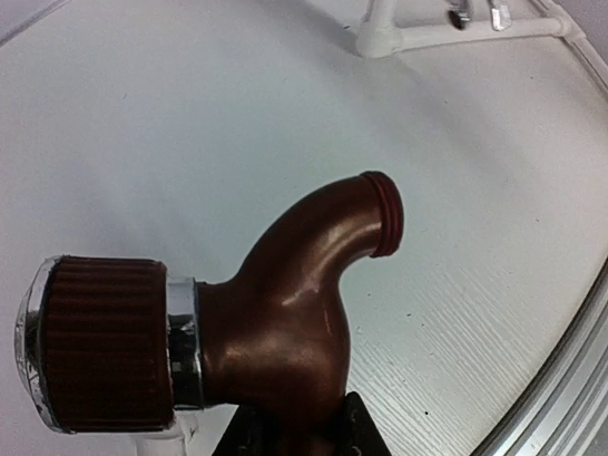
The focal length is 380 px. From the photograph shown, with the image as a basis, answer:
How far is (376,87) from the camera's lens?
36.7cm

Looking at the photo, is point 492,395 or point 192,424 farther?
point 492,395

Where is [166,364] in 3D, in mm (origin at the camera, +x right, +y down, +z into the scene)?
(-24, 24, 61)

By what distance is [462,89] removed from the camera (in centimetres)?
37.9

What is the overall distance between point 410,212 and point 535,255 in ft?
0.445

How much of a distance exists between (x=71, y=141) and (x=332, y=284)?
0.354 m

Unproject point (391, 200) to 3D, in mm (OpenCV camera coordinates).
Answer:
(19, -6, 80)

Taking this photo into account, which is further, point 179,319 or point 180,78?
point 180,78

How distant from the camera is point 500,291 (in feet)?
0.998

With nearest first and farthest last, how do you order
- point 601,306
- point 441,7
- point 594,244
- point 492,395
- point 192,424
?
point 192,424 < point 492,395 < point 601,306 < point 594,244 < point 441,7

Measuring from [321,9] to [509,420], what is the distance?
0.476 metres

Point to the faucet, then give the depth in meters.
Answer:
(282, 309), 0.073 meters

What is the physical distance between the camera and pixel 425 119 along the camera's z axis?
35.8 cm

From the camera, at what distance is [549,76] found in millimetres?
407

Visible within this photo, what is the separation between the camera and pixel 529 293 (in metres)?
0.306

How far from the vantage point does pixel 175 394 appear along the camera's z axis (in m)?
0.063

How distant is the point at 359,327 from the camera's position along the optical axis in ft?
0.943

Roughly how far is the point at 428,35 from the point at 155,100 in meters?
0.306
